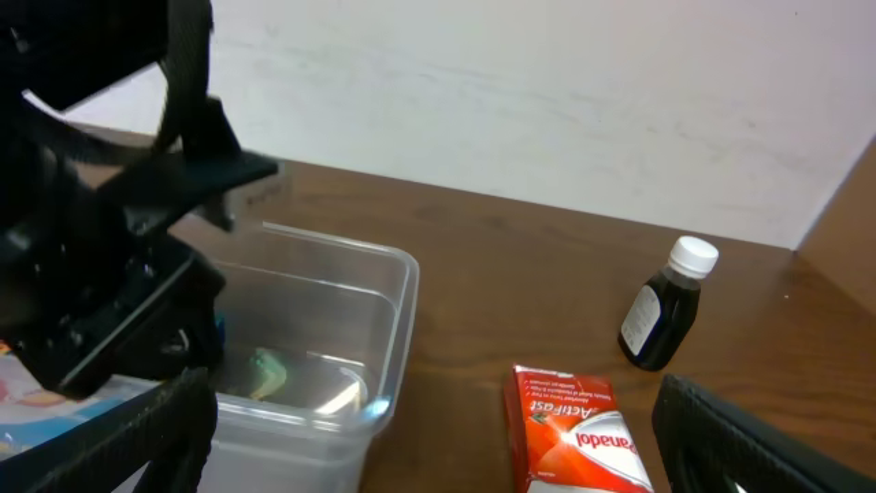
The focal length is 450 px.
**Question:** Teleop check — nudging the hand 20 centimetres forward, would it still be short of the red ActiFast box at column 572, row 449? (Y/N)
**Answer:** N

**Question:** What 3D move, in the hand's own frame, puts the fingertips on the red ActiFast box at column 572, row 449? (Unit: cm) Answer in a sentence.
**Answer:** The hand-frame displacement from the fingertips to the red ActiFast box at column 572, row 449 is 7.7 centimetres to the right, 13.6 centimetres down and 10.6 centimetres forward.

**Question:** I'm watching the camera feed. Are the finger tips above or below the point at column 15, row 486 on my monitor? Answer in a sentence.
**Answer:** The finger tips appear above the point at column 15, row 486 in the image.

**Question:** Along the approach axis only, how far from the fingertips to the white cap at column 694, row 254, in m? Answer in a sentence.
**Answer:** The approach depth from the fingertips to the white cap at column 694, row 254 is about 0.224 metres.

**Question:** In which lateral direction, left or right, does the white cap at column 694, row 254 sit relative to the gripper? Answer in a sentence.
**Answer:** With the gripper as reference, the white cap at column 694, row 254 sits to the right.

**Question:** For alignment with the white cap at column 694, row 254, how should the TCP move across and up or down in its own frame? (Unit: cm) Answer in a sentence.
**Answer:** The sideways and vertical offset from the gripper's axis to the white cap at column 694, row 254 is 19.1 centimetres to the right and 7.1 centimetres down.

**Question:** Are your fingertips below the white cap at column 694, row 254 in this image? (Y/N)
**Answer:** Y.

